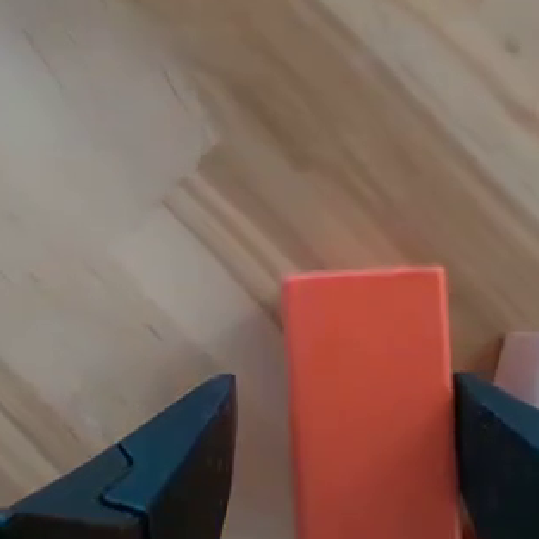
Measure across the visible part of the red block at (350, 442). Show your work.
Physical span ~ 2.9 cm
Endpoints: (291, 446), (453, 436)
Span in the image = sqrt((453 - 291)**2 + (446 - 436)**2) = 162 px
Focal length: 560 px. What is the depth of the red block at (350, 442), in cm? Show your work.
Distance from the camera = focal length * physical span / span in the image = 560 * 2.9 / 162 = 10.0 cm
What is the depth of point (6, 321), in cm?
12.6
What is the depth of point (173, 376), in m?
0.12
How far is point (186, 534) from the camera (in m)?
0.07
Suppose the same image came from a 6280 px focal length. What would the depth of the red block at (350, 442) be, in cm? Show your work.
Distance from the camera = focal length * physical span / span in the image = 6280 * 2.9 / 162 = 112.4 cm
